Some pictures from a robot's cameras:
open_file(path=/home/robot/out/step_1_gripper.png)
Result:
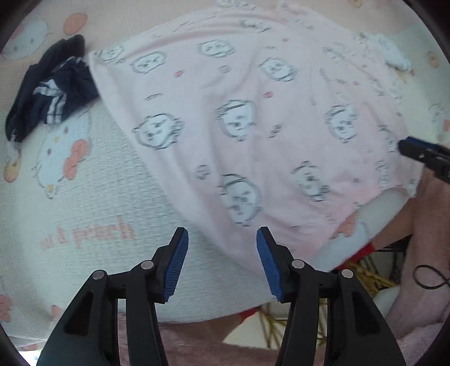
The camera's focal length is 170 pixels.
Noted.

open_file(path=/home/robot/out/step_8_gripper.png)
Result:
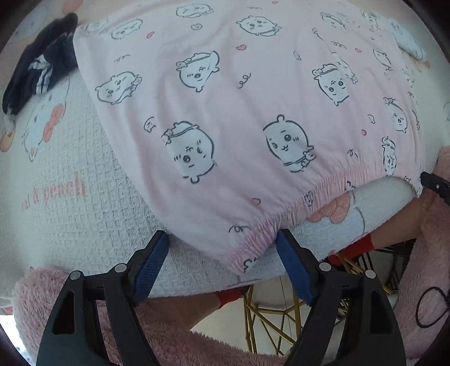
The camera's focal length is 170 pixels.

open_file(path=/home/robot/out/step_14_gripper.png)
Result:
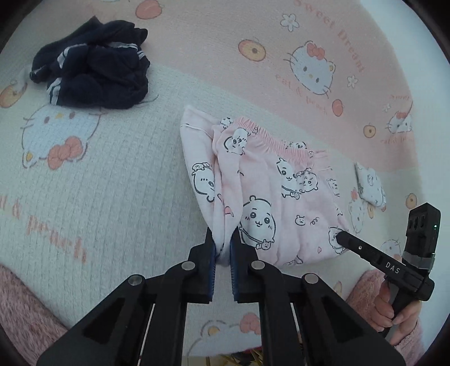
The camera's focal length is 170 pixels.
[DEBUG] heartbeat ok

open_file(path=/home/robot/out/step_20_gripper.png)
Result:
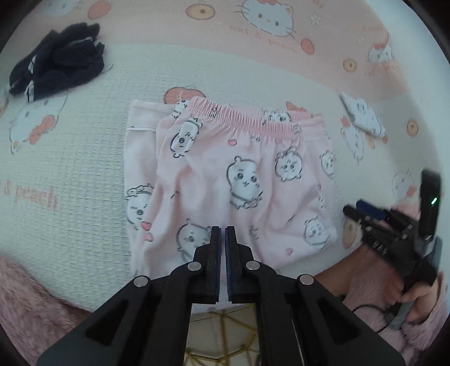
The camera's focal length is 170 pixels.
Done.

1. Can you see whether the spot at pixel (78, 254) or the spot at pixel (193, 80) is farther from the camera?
spot at pixel (193, 80)
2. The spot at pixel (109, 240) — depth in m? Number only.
0.126
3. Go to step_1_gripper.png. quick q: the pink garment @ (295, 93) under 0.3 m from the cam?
Yes.
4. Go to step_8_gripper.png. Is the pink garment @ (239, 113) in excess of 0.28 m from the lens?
No.
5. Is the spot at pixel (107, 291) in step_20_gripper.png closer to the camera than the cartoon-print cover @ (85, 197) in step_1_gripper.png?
Yes.
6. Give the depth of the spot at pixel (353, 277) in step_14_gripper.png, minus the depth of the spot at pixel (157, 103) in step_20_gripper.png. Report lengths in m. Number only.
0.085
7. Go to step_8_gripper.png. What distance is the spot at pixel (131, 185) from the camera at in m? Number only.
0.154
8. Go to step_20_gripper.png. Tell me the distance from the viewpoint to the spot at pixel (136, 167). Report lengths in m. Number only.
0.139
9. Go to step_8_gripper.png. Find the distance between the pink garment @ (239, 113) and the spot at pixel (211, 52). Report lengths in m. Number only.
0.089
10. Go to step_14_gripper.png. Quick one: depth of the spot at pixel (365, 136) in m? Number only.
0.469
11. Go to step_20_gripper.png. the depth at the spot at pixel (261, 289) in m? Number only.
0.062
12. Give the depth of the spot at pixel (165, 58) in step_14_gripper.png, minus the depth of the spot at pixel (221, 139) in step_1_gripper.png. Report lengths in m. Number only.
0.052
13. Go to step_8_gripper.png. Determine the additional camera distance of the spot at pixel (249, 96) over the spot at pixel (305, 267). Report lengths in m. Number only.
0.067
